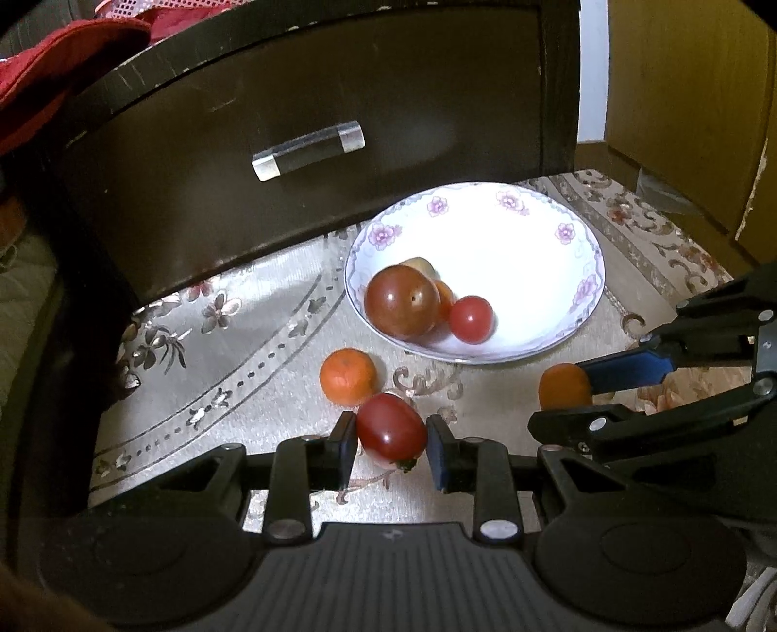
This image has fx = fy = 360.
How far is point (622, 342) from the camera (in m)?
0.205
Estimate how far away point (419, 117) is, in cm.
26.3
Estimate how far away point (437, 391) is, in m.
0.215
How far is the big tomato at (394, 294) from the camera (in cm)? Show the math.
Actual size ~ 4.1 cm
Edge pixels: (375, 275), (429, 330)
Size in pixels = sqrt((429 - 375)**2 + (330 - 275)**2) = 77 px
Depth = focal length * actual size / size in pixels = 360 * 4.1 / 77 = 19.2 cm
